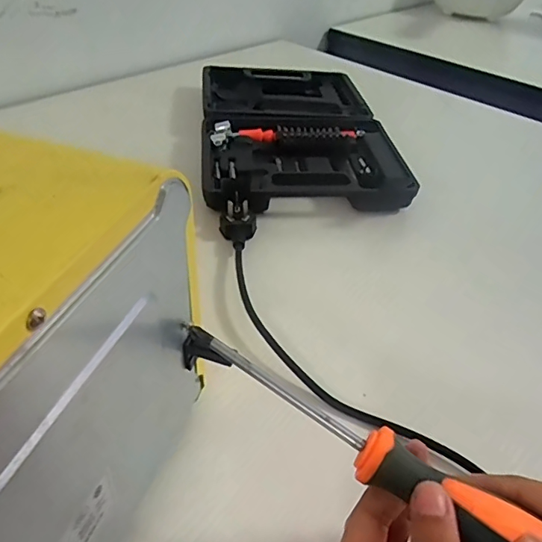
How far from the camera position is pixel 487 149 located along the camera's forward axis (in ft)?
2.668

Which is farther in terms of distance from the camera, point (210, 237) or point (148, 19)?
point (148, 19)

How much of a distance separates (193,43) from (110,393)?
1.005 meters

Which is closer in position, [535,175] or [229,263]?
[229,263]

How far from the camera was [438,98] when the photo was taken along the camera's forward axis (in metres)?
0.790

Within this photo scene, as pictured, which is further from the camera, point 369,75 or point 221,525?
point 369,75

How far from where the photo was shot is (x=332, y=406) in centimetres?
30.7

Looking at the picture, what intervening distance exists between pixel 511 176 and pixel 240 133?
0.516 meters

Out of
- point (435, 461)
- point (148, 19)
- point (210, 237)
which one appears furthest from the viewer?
point (148, 19)

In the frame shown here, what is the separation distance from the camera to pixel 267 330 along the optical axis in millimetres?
338

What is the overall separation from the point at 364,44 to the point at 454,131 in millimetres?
312

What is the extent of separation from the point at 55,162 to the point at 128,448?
160 millimetres

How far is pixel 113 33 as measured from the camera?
42.72 inches

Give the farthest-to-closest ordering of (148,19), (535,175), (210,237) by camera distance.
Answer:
(148,19) > (535,175) > (210,237)

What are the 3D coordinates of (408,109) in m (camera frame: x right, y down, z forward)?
(0.245, -0.287, 0.856)

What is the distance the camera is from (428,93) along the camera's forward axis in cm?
80.1

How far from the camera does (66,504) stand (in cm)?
22.9

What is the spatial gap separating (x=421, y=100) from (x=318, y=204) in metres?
0.458

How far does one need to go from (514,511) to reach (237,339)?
0.201 meters

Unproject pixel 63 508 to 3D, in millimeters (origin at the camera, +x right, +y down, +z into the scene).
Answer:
(-98, 112, 227)

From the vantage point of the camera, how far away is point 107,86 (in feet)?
2.367

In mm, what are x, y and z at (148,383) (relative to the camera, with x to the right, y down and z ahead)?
(-71, 65, 280)

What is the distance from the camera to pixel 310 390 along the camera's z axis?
0.313 metres
